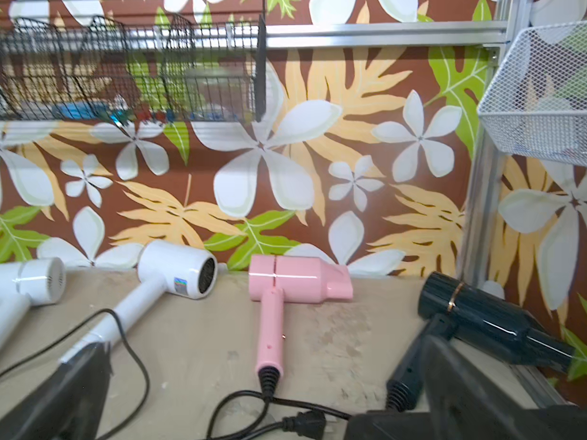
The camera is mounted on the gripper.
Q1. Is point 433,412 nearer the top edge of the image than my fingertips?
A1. no

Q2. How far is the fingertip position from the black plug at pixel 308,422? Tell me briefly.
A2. roughly 276 millimetres

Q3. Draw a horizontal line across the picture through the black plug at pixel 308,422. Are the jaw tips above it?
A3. yes

